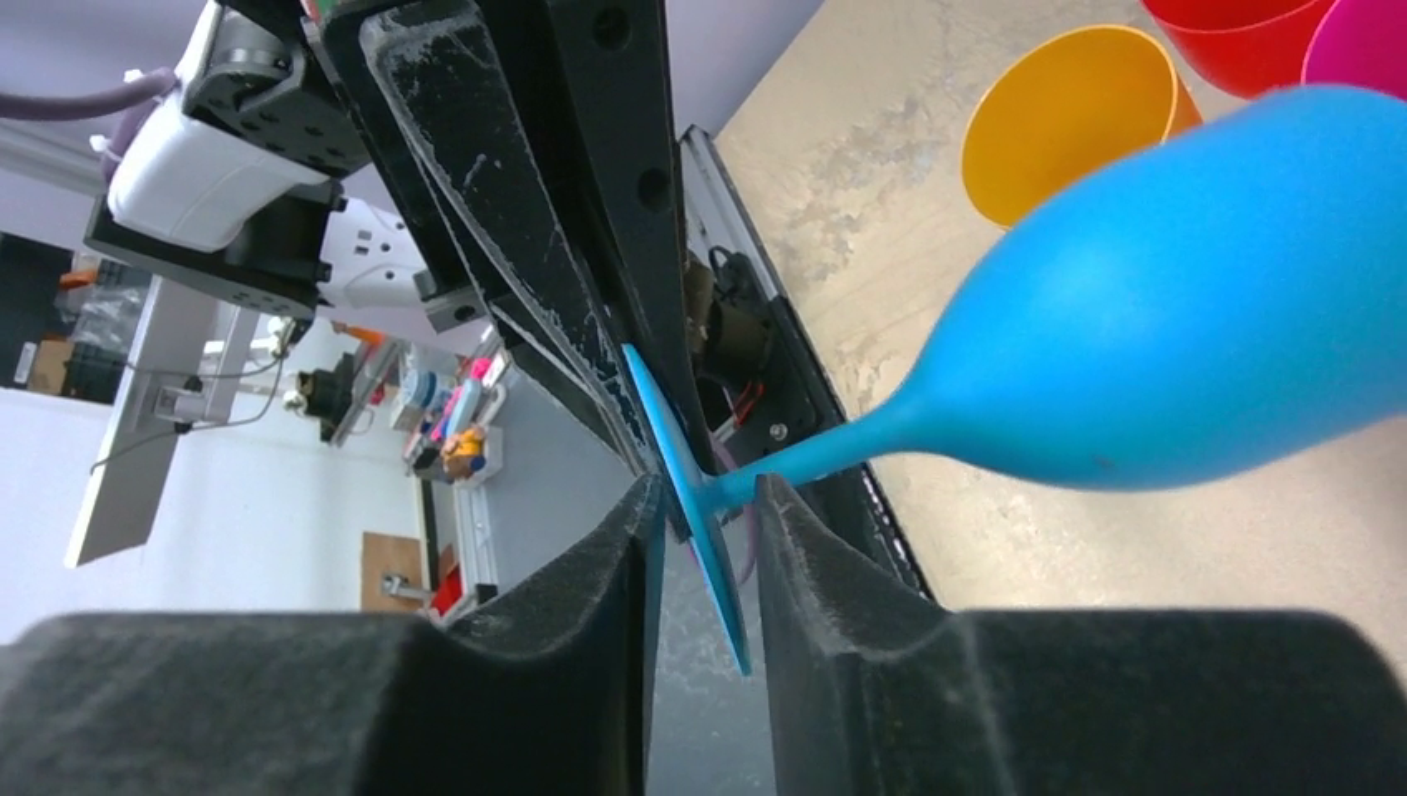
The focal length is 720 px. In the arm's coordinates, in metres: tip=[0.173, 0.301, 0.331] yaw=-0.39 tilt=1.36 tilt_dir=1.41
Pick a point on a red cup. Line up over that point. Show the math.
Red cup: pixel (1238, 37)
Going straight down, the gripper lands at: (1194, 596)
Error right in the picture ~ 0.095 m
Error up in the picture ~ 0.161 m
Picture right, in the arm's axes = (cos(yaw), sin(yaw)) = (cos(-0.39), sin(-0.39)) = (0.925, -0.380)
Picture up, in the arm's axes = (-sin(yaw), cos(yaw)) = (0.380, 0.925)
Move = error right * picture right + error up * picture up = 0.095 * (0.925, -0.380) + 0.161 * (0.380, 0.925) = (0.149, 0.113) m
Goal = tip + move = (0.173, 0.301) + (0.149, 0.113) = (0.322, 0.414) m
Length of the move = sqrt(0.149**2 + 0.113**2) = 0.187 m
Lined up before the move (within 0.02 m)? 0.187 >= 0.02, so no
